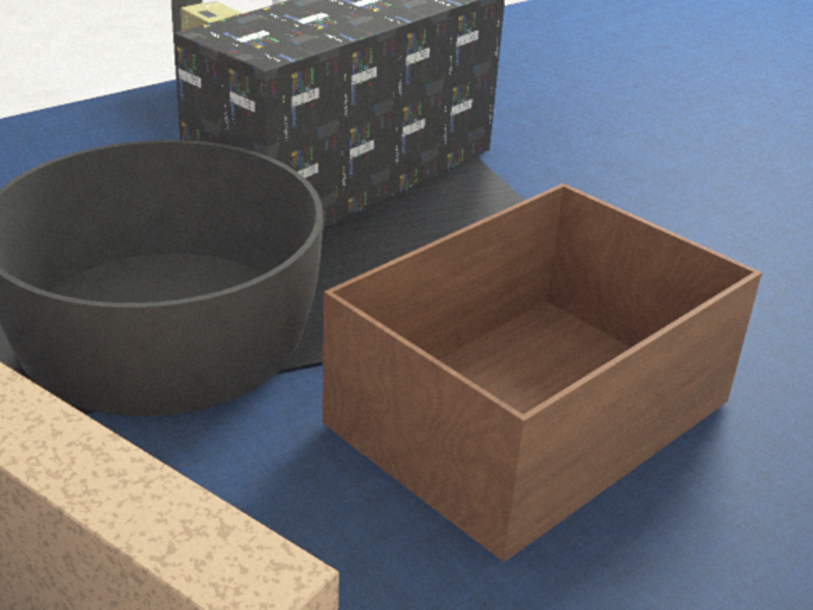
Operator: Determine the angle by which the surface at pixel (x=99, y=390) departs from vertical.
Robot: 13°
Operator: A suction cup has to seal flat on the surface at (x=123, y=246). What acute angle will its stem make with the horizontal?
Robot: 16°
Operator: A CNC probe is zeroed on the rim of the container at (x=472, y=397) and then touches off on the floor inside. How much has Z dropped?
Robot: 8.2 cm
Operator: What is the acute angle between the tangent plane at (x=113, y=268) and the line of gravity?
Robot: 89°
